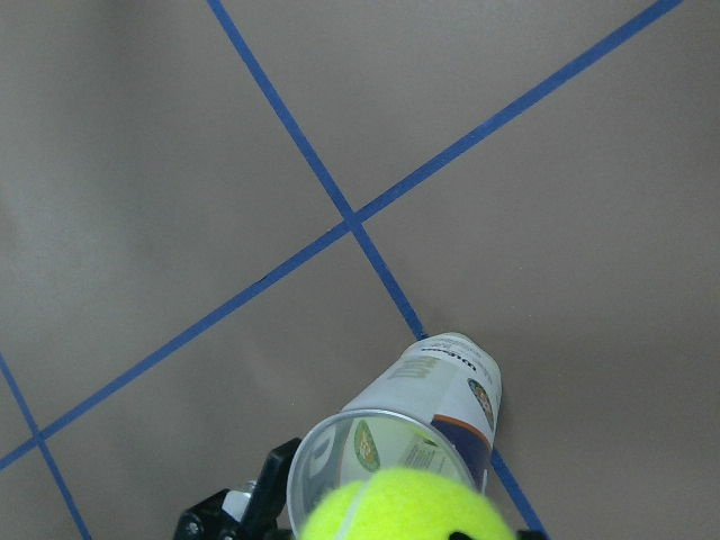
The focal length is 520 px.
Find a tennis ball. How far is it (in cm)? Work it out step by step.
Location: (403, 503)
Opposite edges: (320, 504), (491, 504)
Span in the image = 491 - 320 = 171 px
True span ≈ 5.2 cm
Distance = focal length · true span / span in the image = 520 · 5.2 / 171 = 15.8 cm
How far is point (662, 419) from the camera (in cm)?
35.2
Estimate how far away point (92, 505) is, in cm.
50.7
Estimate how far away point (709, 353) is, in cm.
34.2
